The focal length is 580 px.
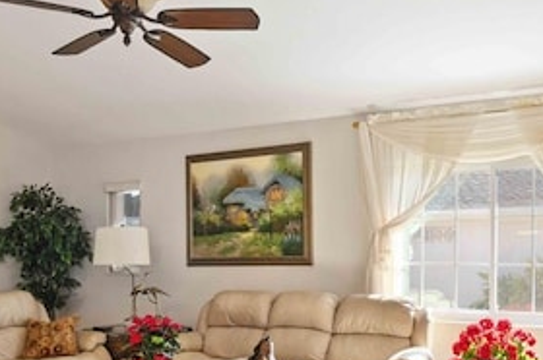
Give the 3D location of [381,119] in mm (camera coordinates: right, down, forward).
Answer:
(875, -458, 4706)

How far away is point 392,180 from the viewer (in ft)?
15.1

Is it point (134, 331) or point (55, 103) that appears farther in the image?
point (55, 103)

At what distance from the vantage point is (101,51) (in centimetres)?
451

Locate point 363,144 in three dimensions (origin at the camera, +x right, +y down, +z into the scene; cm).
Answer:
(75, -26, 474)

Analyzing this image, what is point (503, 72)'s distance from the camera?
4017mm

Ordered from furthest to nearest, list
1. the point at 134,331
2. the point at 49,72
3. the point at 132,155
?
1. the point at 132,155
2. the point at 49,72
3. the point at 134,331

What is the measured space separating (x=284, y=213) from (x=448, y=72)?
71.3 inches

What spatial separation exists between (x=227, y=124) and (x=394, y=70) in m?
1.77

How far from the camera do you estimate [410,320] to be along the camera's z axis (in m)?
4.01

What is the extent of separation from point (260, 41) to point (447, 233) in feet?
6.69

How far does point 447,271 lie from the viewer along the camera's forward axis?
451 centimetres

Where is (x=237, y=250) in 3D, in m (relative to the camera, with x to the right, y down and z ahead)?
(-0.30, 0.67, 5.29)

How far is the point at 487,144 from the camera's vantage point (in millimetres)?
4301

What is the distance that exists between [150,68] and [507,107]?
2.67m

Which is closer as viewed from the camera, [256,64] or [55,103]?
[256,64]

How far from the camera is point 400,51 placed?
153 inches

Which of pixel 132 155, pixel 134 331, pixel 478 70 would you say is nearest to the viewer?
pixel 134 331

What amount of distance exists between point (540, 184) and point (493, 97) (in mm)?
726

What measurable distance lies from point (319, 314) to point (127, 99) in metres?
2.50

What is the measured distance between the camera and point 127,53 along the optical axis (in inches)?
178

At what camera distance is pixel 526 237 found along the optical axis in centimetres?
424

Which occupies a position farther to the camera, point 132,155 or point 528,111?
point 132,155
